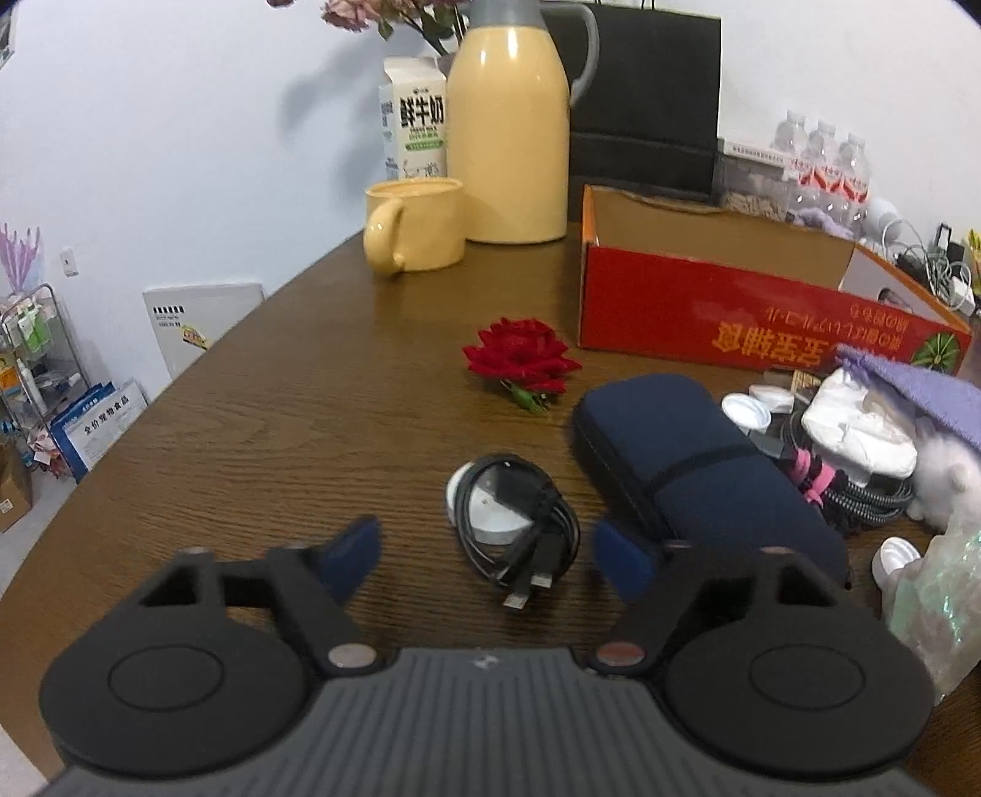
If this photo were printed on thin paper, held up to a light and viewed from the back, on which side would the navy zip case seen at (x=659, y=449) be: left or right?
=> left
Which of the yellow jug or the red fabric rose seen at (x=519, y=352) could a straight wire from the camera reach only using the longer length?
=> the yellow jug
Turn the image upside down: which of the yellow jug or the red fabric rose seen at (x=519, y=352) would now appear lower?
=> the yellow jug
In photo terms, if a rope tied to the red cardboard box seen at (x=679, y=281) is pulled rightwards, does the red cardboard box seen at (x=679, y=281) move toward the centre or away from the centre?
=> away from the centre
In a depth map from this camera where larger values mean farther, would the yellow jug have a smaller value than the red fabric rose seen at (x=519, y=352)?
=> no
